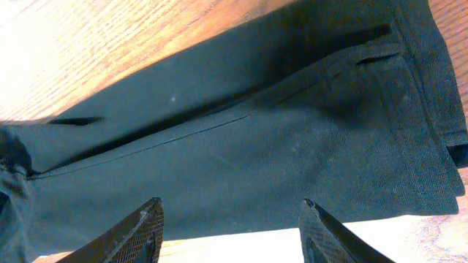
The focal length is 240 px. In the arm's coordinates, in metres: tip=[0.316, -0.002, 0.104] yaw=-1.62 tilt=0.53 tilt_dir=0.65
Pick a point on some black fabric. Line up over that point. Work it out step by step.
Black fabric: pixel (303, 109)
Where the gripper would land: (279, 168)
Error right in the image: about 0.019 m
Error up in the image: about 0.049 m
Image right, in the arm's axes = (cos(yaw), sin(yaw)) = (cos(-1.62), sin(-1.62)) = (-0.049, -0.999)
Image up, in the arm's axes = (-sin(yaw), cos(yaw)) = (0.999, -0.049)
Move = error right * image right + error up * image up = 0.019 * (-0.049, -0.999) + 0.049 * (0.999, -0.049) = (0.048, -0.021) m
Goal = tip + move = (0.316, -0.002) + (0.048, -0.021) = (0.364, -0.023) m
Distance to move = sqrt(0.048^2 + (-0.021)^2) = 0.052 m
Lined up already (within 0.02 m)? 0.052 >= 0.02, so no
